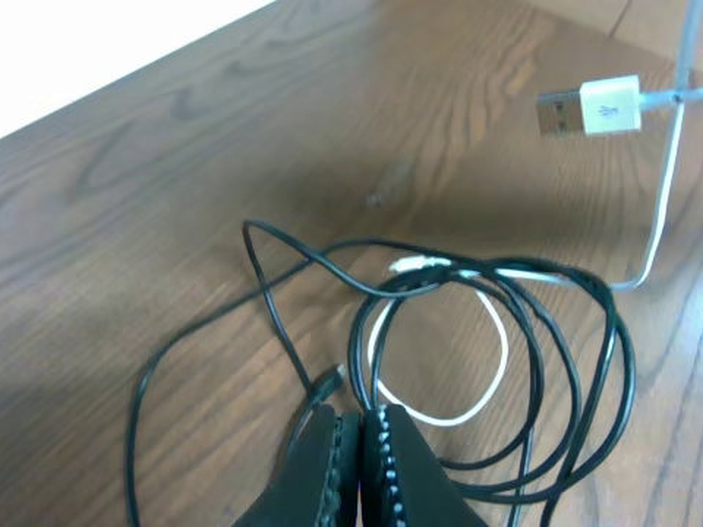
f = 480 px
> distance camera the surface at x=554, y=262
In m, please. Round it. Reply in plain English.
It's roughly 0.40 metres from the lens.
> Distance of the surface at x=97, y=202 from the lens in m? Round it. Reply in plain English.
It's 0.40 metres away.
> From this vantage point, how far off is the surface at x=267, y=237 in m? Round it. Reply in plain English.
Somewhere near 0.39 metres.
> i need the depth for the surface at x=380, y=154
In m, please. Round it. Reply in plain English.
Maybe 0.48 metres.
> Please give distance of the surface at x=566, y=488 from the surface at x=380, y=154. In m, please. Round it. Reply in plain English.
I'd say 0.33 metres.
